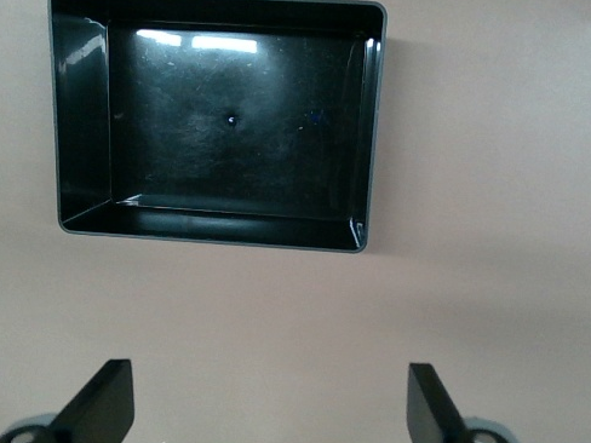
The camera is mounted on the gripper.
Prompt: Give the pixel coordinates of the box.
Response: x=224, y=130

